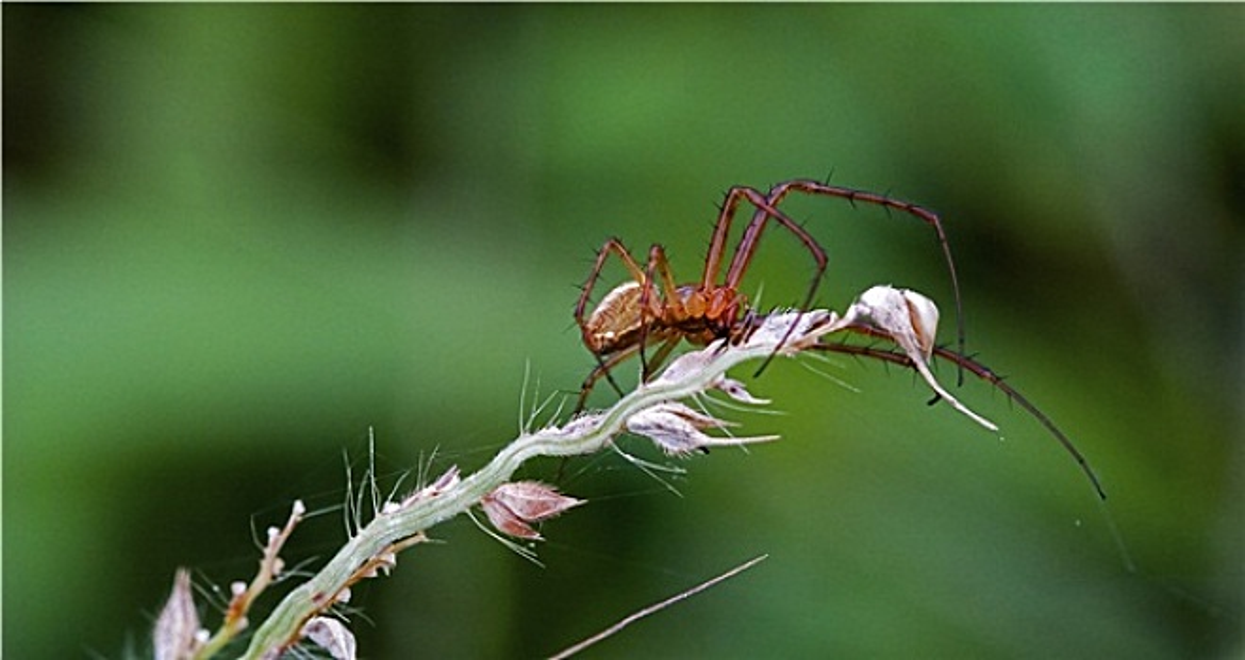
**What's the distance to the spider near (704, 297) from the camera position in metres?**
0.089 meters

